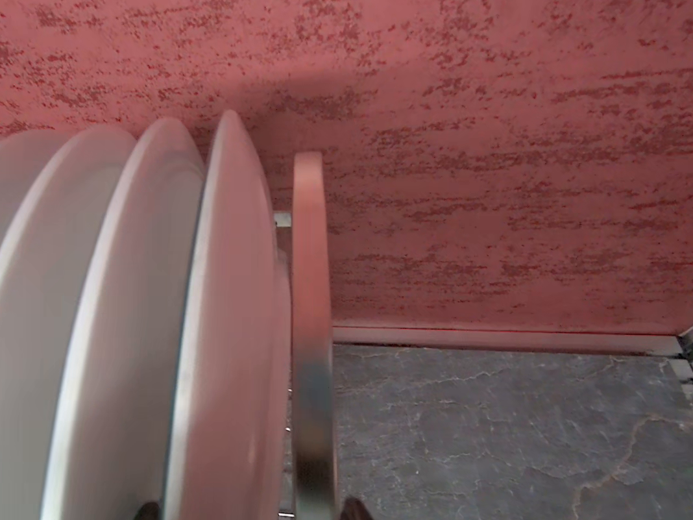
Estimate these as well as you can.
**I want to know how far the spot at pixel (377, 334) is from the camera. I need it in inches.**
The depth is 23.6 in.

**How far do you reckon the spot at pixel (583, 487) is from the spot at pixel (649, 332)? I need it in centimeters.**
It's about 23.2 cm.

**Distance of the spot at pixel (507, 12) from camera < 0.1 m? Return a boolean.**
false

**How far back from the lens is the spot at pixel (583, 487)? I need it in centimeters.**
Approximately 51.2 cm.

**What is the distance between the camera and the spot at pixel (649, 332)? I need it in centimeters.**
Close to 65.0 cm.

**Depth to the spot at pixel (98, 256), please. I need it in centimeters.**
About 8.2 cm.

